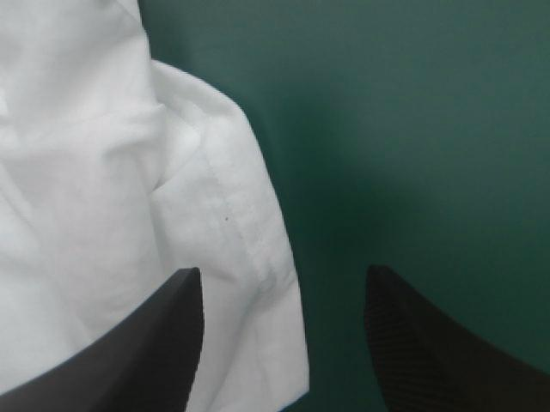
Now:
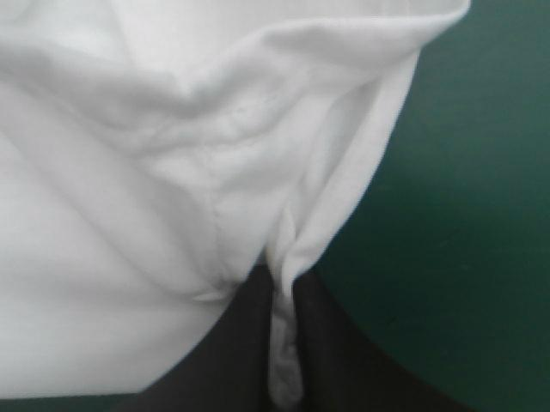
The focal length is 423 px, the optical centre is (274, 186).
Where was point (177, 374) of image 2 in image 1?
on the gripper
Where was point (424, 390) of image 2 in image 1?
on the gripper
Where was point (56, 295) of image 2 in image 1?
out of view
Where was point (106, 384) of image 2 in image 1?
out of view
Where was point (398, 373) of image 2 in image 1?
on the gripper
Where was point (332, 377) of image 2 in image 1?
on the gripper
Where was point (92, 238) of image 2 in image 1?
out of view
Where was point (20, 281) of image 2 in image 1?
out of view
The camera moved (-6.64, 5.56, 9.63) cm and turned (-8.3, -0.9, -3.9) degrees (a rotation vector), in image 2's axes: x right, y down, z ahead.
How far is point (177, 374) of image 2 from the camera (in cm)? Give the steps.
In image 1: it moves with the camera, so can't triangulate
Estimated depth ≈ 7.0 cm
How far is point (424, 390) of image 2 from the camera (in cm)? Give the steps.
In image 1: it moves with the camera, so can't triangulate
Estimated depth ≈ 6.4 cm
